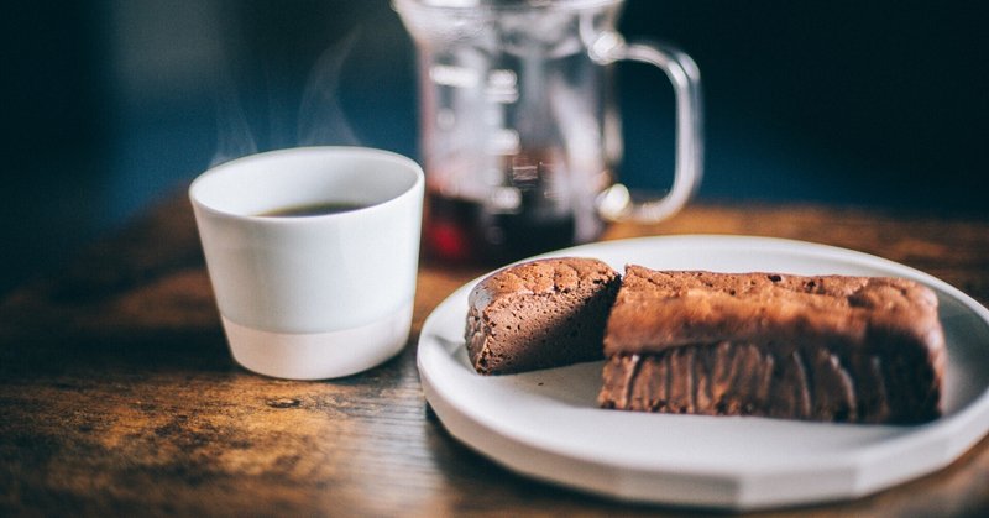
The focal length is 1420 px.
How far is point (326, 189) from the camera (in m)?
0.558
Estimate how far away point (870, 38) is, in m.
0.924
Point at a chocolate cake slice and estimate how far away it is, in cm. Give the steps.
Location: (774, 348)
Endpoints: (606, 340), (942, 352)
Size in pixels = sqrt((942 - 606)**2 + (352 - 340)**2) = 336 px
Physical size ~ 10.8 cm
Distance from the camera = focal length * physical size / size in pixels = 1420 * 10.8 / 336 = 45.6 cm
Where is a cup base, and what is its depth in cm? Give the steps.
Location: (319, 348)
Endpoints: (233, 355), (406, 340)
Size in pixels = sqrt((406 - 233)**2 + (355 - 340)**2) = 174 px
Physical size ~ 6.2 cm
Distance from the camera = focal length * physical size / size in pixels = 1420 * 6.2 / 174 = 50.6 cm
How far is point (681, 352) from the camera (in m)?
0.460
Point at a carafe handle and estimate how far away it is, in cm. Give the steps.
Location: (684, 127)
Endpoints: (654, 43), (662, 219)
Size in pixels = sqrt((662 - 654)**2 + (219 - 43)**2) = 176 px
Physical size ~ 7.7 cm
Distance from the camera = focal length * physical size / size in pixels = 1420 * 7.7 / 176 = 62.1 cm
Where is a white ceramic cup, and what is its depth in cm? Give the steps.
Location: (313, 259)
Endpoints: (303, 147), (323, 377)
Size in pixels = sqrt((323 - 303)**2 + (377 - 147)**2) = 231 px
Physical size ~ 8.2 cm
Distance from the camera = focal length * physical size / size in pixels = 1420 * 8.2 / 231 = 50.4 cm
